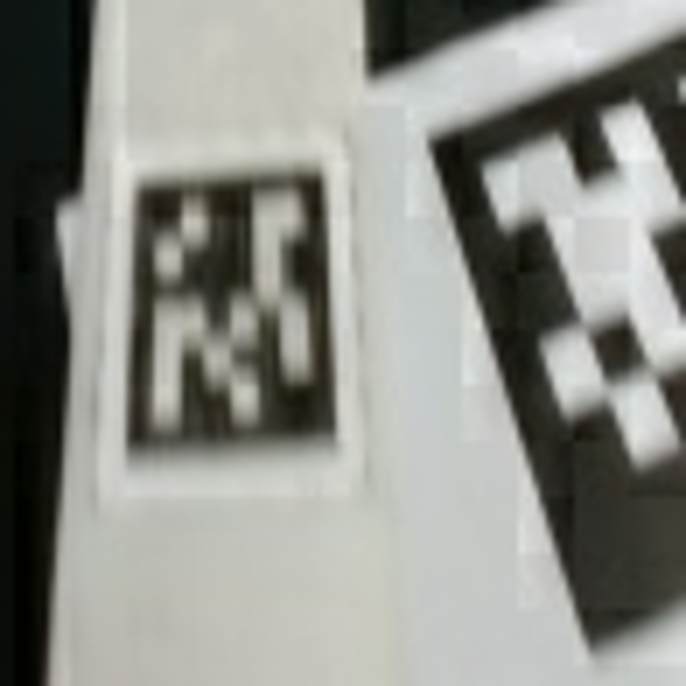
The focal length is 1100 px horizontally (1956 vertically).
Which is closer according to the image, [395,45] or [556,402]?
[556,402]

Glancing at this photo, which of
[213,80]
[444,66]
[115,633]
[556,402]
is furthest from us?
[444,66]

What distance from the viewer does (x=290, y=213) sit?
0.112 metres

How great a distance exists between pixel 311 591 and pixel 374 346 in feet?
0.056

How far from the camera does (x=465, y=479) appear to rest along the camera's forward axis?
136 mm

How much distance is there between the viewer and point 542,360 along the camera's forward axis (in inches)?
5.64

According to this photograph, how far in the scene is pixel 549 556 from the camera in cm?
13.2

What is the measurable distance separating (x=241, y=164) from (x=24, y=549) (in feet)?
0.133

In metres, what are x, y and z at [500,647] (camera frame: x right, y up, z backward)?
(0.018, -0.019, -0.128)

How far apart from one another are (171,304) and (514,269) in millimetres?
57

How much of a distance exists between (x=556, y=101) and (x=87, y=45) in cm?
6.9

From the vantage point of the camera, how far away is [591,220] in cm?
15.2

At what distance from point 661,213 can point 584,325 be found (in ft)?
0.053

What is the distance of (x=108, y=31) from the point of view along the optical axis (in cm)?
12.3

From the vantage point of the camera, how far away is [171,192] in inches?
4.47

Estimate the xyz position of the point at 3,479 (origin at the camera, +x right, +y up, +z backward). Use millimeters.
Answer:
(-42, -10, -135)

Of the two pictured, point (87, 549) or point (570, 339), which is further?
point (570, 339)

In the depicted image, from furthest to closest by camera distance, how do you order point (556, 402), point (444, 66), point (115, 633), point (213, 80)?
point (444, 66), point (556, 402), point (213, 80), point (115, 633)

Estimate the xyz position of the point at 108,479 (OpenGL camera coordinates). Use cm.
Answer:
(-2.1, -0.7, -9.9)

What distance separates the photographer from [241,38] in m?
0.122

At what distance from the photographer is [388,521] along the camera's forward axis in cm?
9.8

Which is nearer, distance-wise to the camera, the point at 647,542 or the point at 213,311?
the point at 213,311
